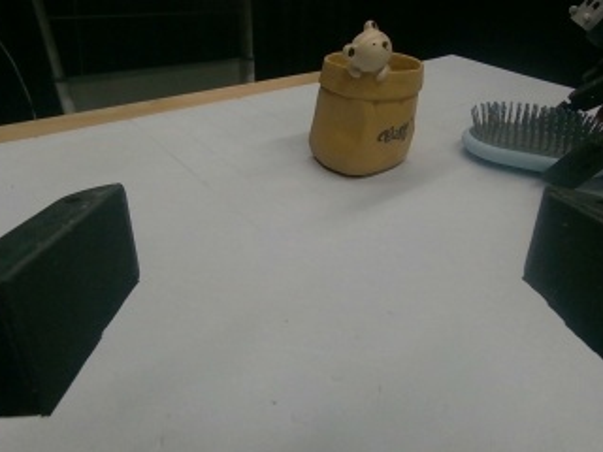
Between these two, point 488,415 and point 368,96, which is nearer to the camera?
point 488,415

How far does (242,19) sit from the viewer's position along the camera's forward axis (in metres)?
1.717

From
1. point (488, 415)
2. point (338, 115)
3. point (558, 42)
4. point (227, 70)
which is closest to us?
point (488, 415)

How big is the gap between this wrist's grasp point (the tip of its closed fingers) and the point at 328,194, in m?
0.186

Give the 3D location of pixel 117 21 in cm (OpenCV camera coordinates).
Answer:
(-67.0, -74.6, 150.1)

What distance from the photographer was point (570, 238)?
0.080 m

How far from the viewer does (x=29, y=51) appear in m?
1.365

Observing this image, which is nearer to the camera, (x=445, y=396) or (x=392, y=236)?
(x=445, y=396)

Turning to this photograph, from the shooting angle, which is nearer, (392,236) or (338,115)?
(392,236)

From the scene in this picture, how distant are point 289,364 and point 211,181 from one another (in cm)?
16.7

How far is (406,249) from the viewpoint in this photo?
0.243 meters

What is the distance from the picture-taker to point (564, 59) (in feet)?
3.627

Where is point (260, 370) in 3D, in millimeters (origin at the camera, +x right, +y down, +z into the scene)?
(-17, 61, 173)

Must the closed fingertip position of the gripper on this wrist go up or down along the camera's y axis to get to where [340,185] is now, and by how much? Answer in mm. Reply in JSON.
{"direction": "up", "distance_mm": 26}

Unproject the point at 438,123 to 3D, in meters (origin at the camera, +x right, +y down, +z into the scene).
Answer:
(0.140, -0.106, 0.417)

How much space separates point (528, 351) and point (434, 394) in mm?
55

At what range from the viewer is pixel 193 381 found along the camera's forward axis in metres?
0.167

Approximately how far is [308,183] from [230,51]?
168.2cm

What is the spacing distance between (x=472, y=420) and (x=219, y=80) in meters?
1.866

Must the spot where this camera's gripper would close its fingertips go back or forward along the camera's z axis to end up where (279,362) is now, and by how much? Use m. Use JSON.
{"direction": "forward", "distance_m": 0.068}

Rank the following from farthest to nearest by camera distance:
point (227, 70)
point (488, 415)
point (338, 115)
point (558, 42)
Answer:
1. point (227, 70)
2. point (558, 42)
3. point (338, 115)
4. point (488, 415)

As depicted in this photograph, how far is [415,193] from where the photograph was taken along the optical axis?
29.8 centimetres

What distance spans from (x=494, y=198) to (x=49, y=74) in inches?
62.77

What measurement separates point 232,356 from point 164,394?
0.030m

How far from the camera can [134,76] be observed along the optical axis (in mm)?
1619

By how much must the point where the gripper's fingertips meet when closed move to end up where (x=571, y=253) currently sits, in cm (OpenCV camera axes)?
(4.6, 1.0, -2.8)

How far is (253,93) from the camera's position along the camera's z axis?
51.7 centimetres
